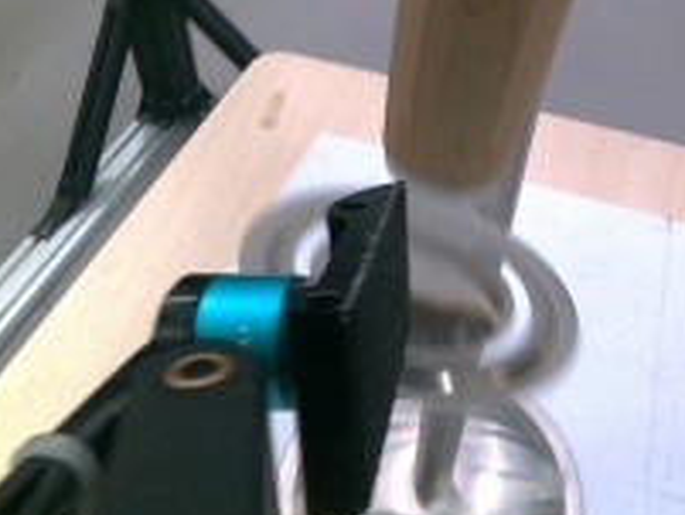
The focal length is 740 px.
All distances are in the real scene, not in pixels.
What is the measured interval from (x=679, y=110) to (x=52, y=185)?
1.252 m

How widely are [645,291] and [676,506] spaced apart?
0.135 meters

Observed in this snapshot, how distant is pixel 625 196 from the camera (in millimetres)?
509

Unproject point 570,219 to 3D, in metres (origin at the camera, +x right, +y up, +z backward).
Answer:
(0.152, 0.025, -0.476)

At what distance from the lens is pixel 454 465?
0.366 meters

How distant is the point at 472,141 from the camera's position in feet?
0.603

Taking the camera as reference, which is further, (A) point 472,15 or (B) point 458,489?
(B) point 458,489

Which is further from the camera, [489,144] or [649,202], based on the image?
[649,202]

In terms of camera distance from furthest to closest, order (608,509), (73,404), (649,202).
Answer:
(649,202)
(73,404)
(608,509)

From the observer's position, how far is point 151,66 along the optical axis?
1380mm

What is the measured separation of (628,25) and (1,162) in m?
1.396

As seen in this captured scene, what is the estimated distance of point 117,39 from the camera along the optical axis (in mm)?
1254

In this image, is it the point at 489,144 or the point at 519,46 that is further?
the point at 489,144

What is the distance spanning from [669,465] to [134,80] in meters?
1.349

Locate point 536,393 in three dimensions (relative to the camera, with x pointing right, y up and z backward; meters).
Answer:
(0.105, -0.074, -0.392)

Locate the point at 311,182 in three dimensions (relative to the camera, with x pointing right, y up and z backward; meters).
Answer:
(-0.018, 0.050, -0.504)

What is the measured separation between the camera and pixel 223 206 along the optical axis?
0.513m

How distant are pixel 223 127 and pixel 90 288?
0.158m

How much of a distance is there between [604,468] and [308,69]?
392 millimetres

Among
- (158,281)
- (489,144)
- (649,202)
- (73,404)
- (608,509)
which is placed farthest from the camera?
(649,202)

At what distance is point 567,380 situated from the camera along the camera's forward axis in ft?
1.312

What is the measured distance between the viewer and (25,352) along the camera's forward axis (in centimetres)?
44.6

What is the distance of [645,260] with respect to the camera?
45.2cm
